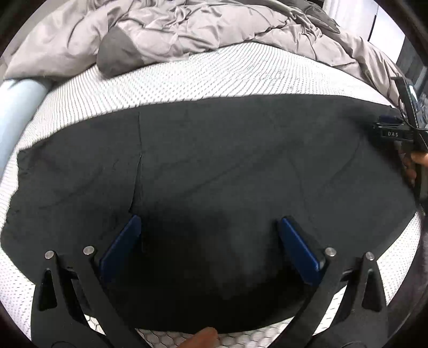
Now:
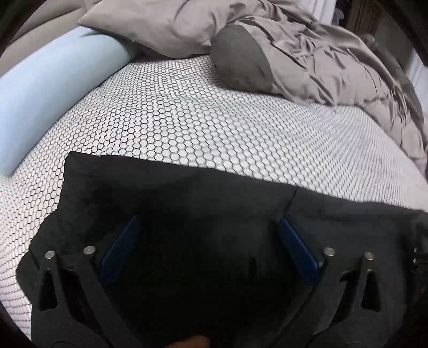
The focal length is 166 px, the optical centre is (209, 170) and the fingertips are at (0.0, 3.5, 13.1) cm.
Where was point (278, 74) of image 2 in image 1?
[144, 48]
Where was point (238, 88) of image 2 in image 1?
[119, 73]
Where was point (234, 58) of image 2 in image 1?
[107, 53]
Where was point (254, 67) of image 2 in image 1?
[122, 52]
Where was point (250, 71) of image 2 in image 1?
[121, 57]
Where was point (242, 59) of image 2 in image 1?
[112, 51]
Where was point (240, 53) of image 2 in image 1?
[111, 47]
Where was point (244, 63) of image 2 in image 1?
[114, 53]
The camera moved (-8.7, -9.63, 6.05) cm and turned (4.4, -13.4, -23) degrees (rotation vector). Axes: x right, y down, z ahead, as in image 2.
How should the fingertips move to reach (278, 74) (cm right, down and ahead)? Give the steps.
In image 1: (144, 48)
Lens distortion: too large to triangulate
Estimated depth ≈ 24.3 cm
Right of the camera ≈ 12.3 cm
Down from the camera ≈ -17.2 cm
From the fingertips = (right, down, depth) - fingertips = (12.3, -17.2, 24.3) - (0.0, 3.5, 13.1) = (12.3, -20.7, 11.2) cm
Between the fingers? no
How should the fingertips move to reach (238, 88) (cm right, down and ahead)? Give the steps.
In image 1: (119, 73)
Lens distortion: too large to triangulate
Estimated depth ≈ 27.0 cm
Right of the camera ≈ 5.2 cm
Down from the camera ≈ -14.8 cm
From the fingertips = (right, down, depth) - fingertips = (5.2, -14.8, 27.0) - (0.0, 3.5, 13.1) = (5.2, -18.3, 13.9) cm
Between the fingers? no
